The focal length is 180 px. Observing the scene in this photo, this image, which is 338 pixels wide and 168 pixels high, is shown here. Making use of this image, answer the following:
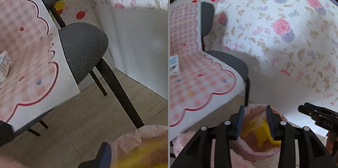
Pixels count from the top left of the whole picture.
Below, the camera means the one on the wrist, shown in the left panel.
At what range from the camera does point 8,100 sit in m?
0.306

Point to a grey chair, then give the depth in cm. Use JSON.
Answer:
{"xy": [82, 46], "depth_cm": 32.1}

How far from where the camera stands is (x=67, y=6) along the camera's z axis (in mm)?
845

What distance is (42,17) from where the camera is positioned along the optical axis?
1.854 feet

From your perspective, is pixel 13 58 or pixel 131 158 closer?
pixel 131 158

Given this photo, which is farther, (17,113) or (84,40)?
(84,40)

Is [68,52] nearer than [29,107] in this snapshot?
No

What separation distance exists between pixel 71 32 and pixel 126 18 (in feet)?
1.084

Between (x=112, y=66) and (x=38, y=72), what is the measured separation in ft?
2.595

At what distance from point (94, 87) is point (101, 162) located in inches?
37.85

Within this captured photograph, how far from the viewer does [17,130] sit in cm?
27.8

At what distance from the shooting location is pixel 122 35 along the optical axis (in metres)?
0.779

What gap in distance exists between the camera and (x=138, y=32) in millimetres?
641

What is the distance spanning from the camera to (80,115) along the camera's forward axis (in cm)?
93.4

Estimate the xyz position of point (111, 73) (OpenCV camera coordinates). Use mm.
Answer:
(47, -18, 310)

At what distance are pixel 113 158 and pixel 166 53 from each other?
1.304ft

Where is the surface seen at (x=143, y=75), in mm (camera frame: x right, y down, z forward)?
(278, -41, 815)

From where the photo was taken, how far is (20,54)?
556 millimetres
